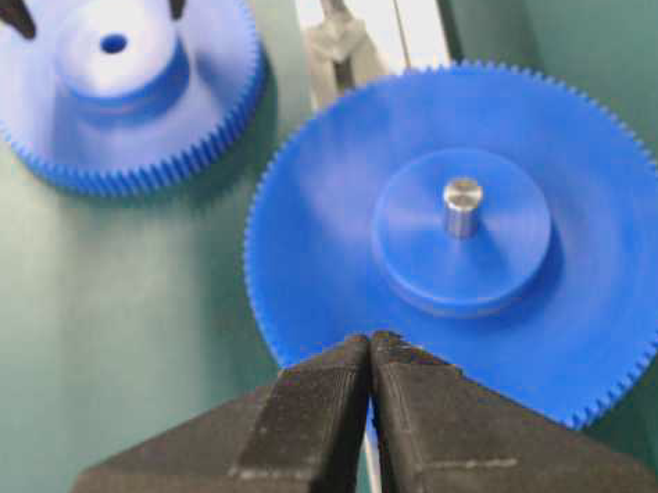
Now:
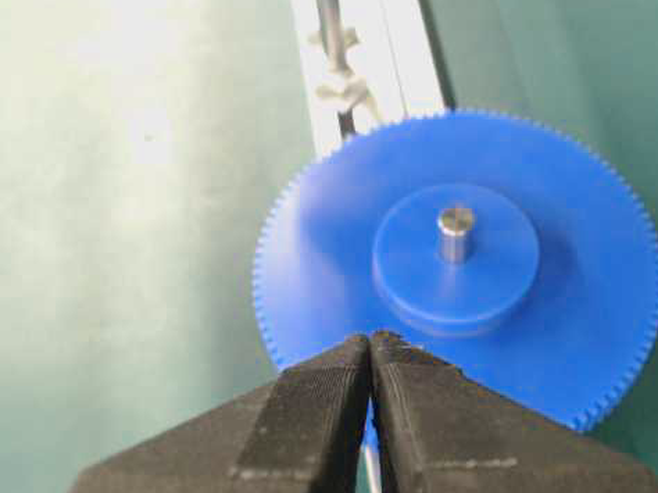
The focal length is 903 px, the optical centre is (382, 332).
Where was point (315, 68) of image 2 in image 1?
[310, 13]
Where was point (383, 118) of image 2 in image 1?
[384, 68]
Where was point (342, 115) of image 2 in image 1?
[338, 65]
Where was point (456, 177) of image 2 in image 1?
[462, 140]
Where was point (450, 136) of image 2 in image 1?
[456, 93]
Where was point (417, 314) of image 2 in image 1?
[418, 294]
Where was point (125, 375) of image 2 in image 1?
[109, 345]
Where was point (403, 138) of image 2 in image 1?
[405, 94]
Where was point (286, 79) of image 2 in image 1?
[280, 21]
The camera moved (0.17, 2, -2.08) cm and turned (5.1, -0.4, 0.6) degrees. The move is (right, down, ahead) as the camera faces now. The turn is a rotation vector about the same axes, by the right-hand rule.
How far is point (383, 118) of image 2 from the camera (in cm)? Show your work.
In image 1: (384, 68)
Lens distortion: small
Corrected for the turn = (384, 68) rotated by (-5.1, 0.4, -0.6) degrees = (388, 153)
Disparity in y = 153 − 118 = 35 px
Pixels from centre = 153 − 332 = -179 px
Depth = (focal length × move down − pixels from centre × move ahead) / disparity = (903 × 2 − (-179) × (-2.08)) / 35 = (1806 − 372.32) / 35 = 1433.68 / 35 = 41.0 cm
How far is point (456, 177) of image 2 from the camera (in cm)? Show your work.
In image 1: (462, 140)
Lens distortion: small
Corrected for the turn = (462, 140) rotated by (-5.1, 0.4, -0.6) degrees = (466, 222)
Disparity in y = 222 − 177 = 45 px
Pixels from centre = 222 − 332 = -110 px
Depth = (focal length × move down − pixels from centre × move ahead) / disparity = (903 × 2 − (-110) × (-2.08)) / 45 = (1806 − 228.8) / 45 = 1577.2 / 45 = 35.0 cm
